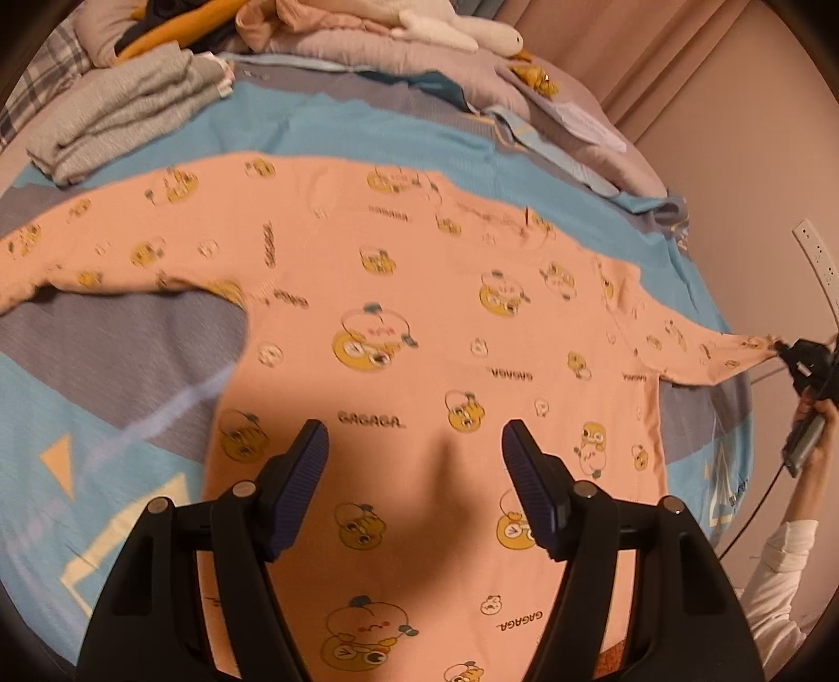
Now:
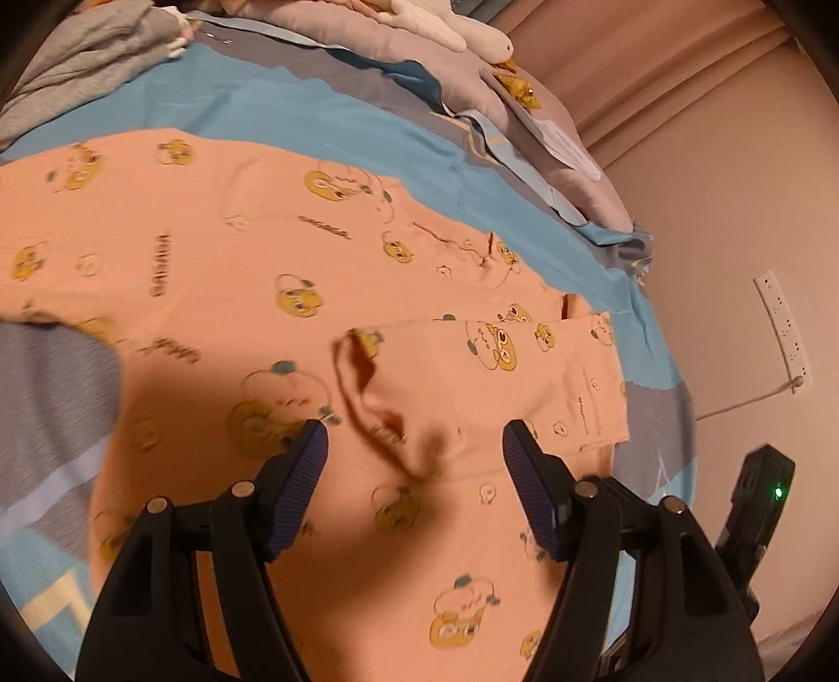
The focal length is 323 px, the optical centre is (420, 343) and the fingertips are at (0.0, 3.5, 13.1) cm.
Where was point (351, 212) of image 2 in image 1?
[407, 201]
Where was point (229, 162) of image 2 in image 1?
[306, 172]
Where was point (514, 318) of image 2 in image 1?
[554, 274]
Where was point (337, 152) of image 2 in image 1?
[387, 157]
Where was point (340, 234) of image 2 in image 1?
[402, 218]
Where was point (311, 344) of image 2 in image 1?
[392, 292]
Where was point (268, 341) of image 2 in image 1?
[358, 291]
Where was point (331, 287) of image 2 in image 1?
[400, 255]
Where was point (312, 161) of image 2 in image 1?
[370, 166]
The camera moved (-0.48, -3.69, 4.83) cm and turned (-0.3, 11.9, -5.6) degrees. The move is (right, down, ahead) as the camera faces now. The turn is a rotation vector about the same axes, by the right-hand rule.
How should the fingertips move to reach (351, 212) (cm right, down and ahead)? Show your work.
In image 1: (407, 201)
Lens distortion: too large to triangulate
Depth ≈ 19.6 cm
Right of the camera ≈ -4.6 cm
Down from the camera ≈ -8.6 cm
From the fingertips = (right, down, depth) - fingertips = (-4.6, -8.6, 19.6) - (0.0, 3.5, 13.1) = (-4.6, -12.1, 6.5) cm
Between the fingers? no
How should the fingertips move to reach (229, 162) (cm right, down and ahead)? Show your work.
In image 1: (306, 172)
Lens distortion: too large to triangulate
Depth ≈ 14.9 cm
Right of the camera ≈ -11.7 cm
Down from the camera ≈ -11.1 cm
From the fingertips = (right, down, depth) - fingertips = (-11.7, -11.1, 14.9) - (0.0, 3.5, 13.1) = (-11.7, -14.6, 1.8) cm
Between the fingers? no
